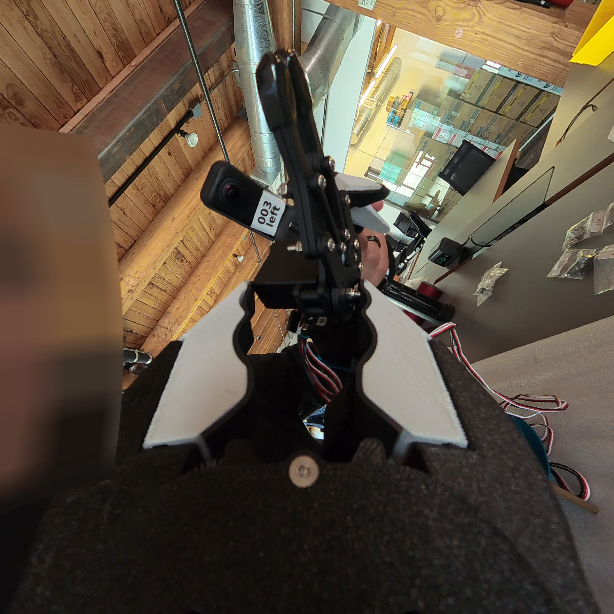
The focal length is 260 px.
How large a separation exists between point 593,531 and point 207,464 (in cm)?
29.2

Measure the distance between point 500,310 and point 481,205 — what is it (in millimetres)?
1688

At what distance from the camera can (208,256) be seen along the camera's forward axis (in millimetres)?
3898

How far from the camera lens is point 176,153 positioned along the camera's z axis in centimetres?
257.6

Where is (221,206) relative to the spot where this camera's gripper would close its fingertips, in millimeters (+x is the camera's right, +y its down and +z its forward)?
(-80, -79, 90)

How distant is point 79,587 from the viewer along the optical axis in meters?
0.038

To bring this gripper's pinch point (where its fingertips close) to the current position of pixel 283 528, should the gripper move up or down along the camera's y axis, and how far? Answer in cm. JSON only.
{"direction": "down", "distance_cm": 5.3}

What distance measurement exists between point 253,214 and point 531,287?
407 millimetres

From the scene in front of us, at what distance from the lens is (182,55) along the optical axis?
1896mm

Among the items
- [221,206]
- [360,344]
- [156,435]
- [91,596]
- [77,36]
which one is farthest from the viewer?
[77,36]

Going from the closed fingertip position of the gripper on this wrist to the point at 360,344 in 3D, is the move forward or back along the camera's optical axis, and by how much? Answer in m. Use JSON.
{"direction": "back", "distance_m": 0.039}

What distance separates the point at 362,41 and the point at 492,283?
170.32 inches

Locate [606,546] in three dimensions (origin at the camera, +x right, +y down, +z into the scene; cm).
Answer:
(20.8, 16.6, 17.9)

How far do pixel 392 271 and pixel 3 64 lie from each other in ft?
7.656

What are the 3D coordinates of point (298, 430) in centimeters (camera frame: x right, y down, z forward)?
(-1.1, 16.8, 34.9)

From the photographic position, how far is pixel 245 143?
9.978 ft

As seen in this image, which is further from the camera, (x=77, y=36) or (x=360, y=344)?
(x=77, y=36)

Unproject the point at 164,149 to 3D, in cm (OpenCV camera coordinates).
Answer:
(-135.4, -149.3, 244.8)

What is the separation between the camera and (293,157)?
0.284 feet

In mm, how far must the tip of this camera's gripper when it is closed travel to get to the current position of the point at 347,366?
93

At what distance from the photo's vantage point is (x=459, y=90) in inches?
131.52

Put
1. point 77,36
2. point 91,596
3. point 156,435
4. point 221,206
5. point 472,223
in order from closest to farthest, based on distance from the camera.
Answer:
point 91,596 → point 156,435 → point 221,206 → point 472,223 → point 77,36

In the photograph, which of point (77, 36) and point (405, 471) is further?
point (77, 36)

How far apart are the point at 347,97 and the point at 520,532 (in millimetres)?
5067

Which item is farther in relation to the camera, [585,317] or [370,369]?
[585,317]

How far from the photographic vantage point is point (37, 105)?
5.034 feet

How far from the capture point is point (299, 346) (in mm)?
229
